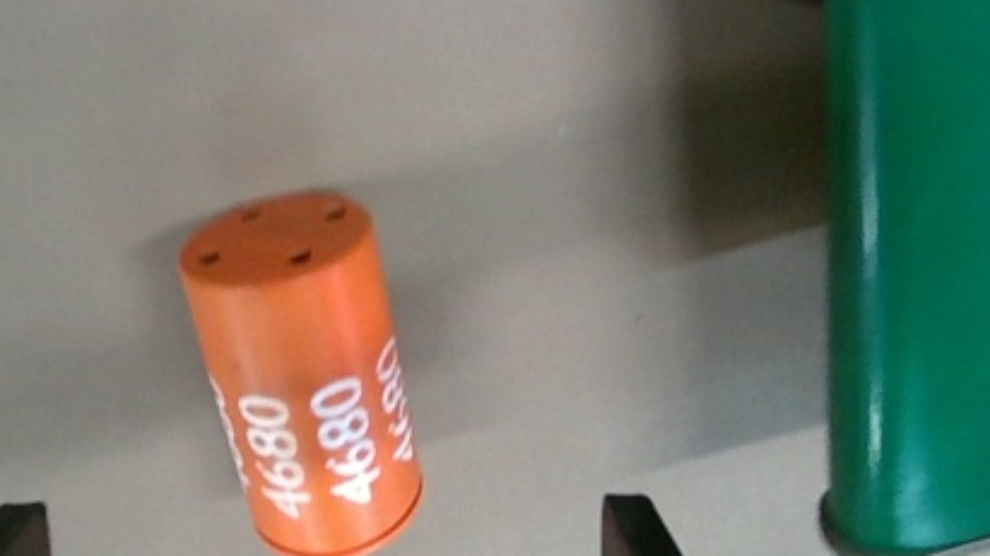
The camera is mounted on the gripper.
sideways move to the orange cylinder @ (283, 275) (millimetres; count left as positive)	13
Wrist camera up/down from the gripper's centerline toward the orange cylinder @ (283, 275)	up
camera-to-orange cylinder @ (283, 275) distance (millimetres)	199
